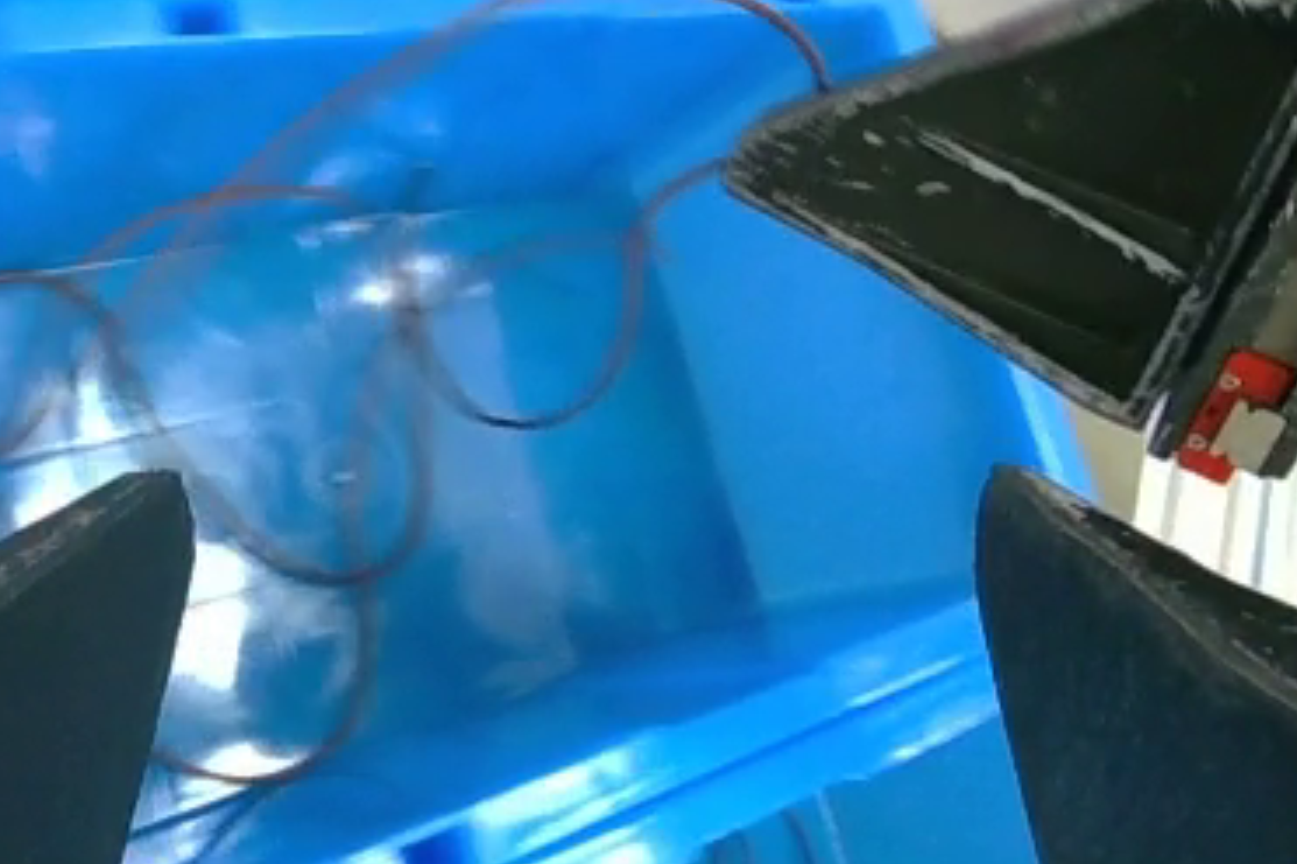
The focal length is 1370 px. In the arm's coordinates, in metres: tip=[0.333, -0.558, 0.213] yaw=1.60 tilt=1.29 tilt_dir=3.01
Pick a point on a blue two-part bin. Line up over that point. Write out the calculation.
Blue two-part bin: pixel (679, 606)
Going straight down, the gripper lands at: (180, 686)
Error right in the image ≈ 0.133 m
Error up in the image ≈ 0.028 m
Image right, in the arm's axes = (cos(yaw), sin(yaw)) = (cos(1.60), sin(1.60)) = (-0.029, 1.000)
Image up, in the arm's axes = (-sin(yaw), cos(yaw)) = (-1.000, -0.029)
Move = error right × image right + error up × image up = 0.133 × (-0.029, 1.000) + 0.028 × (-1.000, -0.029) = (-0.032, 0.132) m
Target = tip + move = (0.333, -0.558) + (-0.032, 0.132) = (0.301, -0.426) m
Length of the move = √((-0.032)² + 0.132²) = 0.136 m
Lined up to begin with (within 0.02 m)? 0.136 ≥ 0.02, so no
